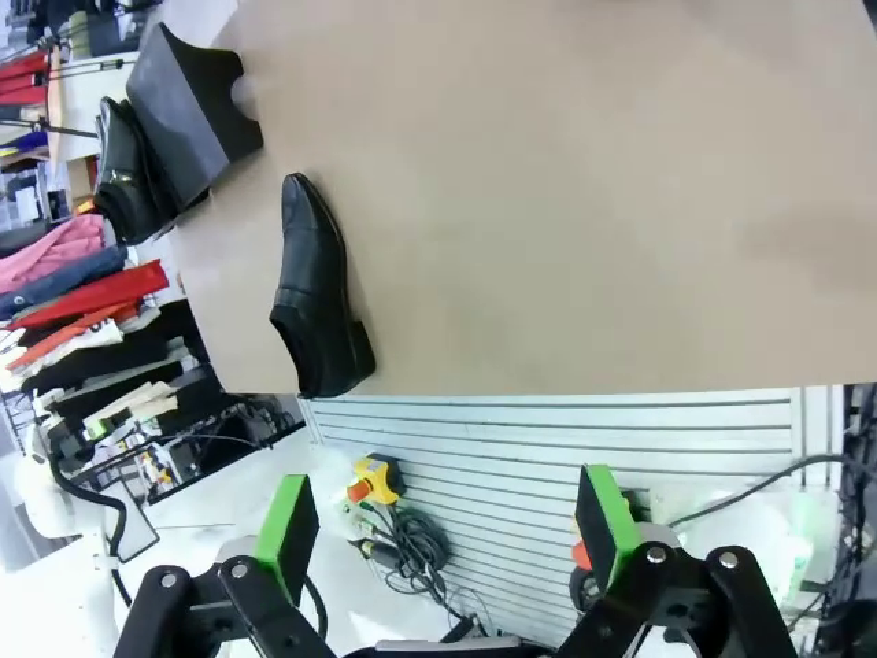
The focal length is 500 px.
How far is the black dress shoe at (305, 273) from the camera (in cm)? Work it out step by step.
Physical size ≈ 26.6 cm
Edge pixels: (282, 185), (337, 395)
Size in pixels = √((337 - 282)² + (395 - 185)²) = 217 px
Distance = focal length × physical size / size in pixels = 500 × 26.6 / 217 = 61.3 cm
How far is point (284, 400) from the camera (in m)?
3.09
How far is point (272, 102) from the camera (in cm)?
57.9
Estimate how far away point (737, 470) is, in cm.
48.0
